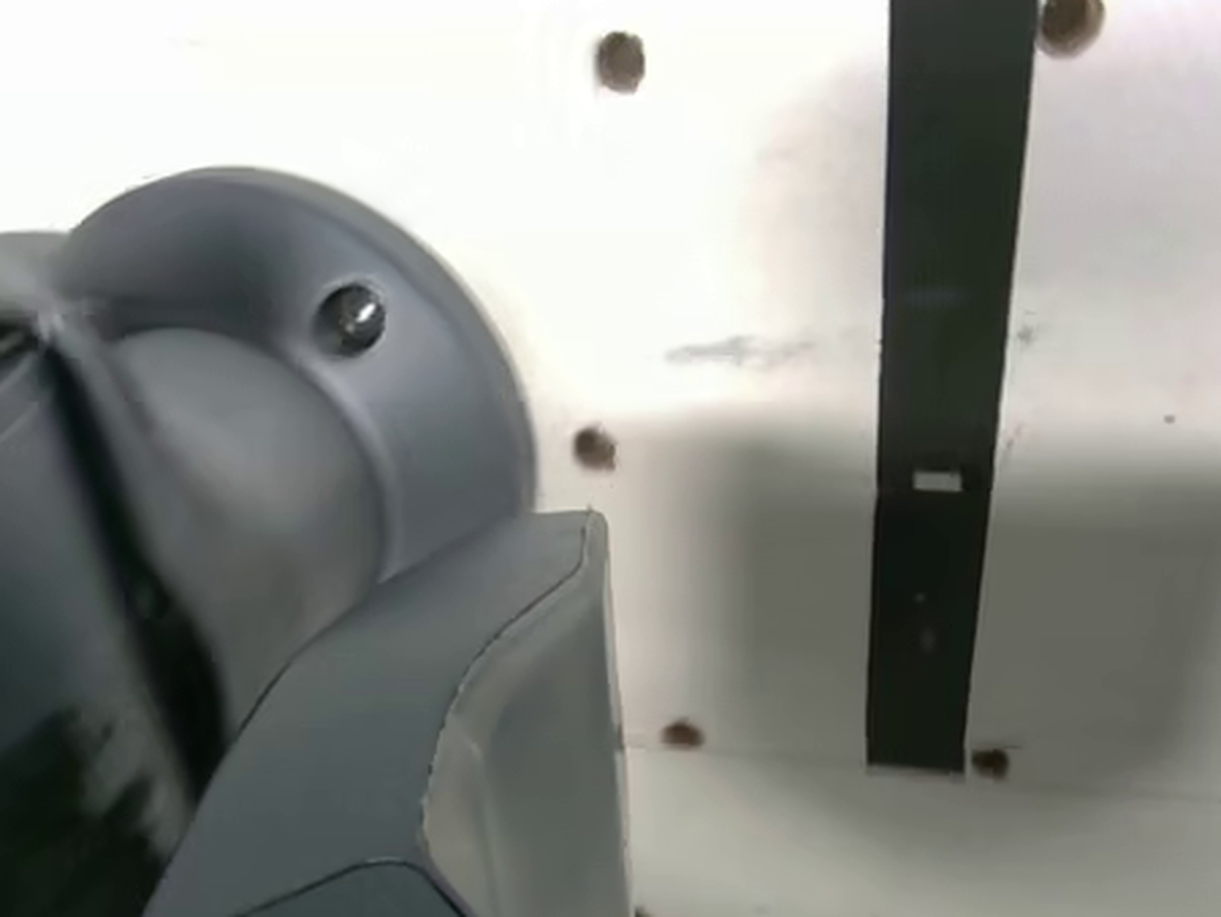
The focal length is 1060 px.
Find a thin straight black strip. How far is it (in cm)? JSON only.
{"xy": [961, 20], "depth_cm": 14.8}
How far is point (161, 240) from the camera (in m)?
0.183
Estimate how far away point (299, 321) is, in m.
0.180
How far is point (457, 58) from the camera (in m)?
0.169
